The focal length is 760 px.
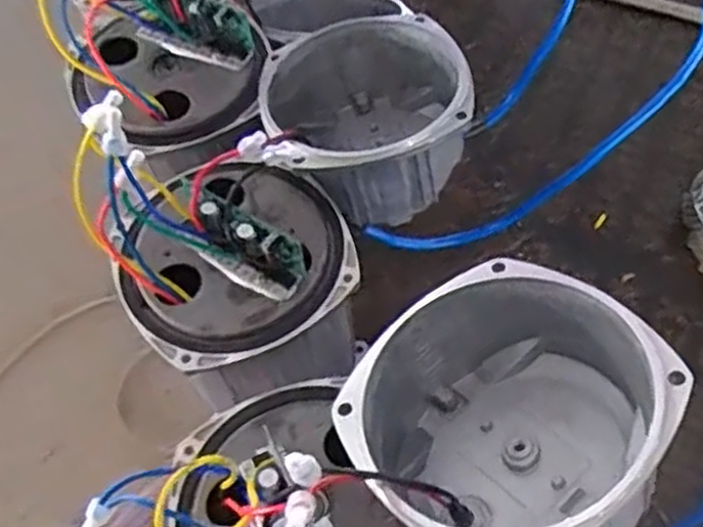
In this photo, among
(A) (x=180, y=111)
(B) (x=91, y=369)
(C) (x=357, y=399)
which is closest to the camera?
(C) (x=357, y=399)

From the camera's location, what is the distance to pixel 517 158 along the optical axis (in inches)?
29.83

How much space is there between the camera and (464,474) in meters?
0.36

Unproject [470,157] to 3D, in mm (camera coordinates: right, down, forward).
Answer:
(119, -106, 761)

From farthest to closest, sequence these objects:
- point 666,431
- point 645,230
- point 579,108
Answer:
point 579,108
point 645,230
point 666,431

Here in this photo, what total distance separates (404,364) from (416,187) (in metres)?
0.15

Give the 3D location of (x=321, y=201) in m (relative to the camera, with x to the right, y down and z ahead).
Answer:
(-0.018, -0.038, 0.481)

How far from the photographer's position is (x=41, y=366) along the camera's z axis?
1.82 meters

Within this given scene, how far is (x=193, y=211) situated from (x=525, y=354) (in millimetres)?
200

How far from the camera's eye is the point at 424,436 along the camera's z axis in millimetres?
391

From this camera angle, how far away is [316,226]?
48.1 cm

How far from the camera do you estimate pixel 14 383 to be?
6.055ft

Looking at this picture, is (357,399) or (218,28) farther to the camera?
(218,28)

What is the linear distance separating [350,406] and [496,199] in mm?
450

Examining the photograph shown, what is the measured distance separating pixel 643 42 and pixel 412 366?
602 millimetres

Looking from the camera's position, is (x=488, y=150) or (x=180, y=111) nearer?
(x=180, y=111)

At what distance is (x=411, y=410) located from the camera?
0.40 metres

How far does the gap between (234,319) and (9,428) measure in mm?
1606

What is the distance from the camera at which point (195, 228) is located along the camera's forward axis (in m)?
0.45

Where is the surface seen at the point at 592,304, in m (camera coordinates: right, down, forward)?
(0.110, 0.019, 0.339)

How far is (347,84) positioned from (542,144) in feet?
0.92

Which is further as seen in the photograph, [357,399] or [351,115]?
[351,115]

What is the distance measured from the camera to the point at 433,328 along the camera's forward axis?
37.2 cm
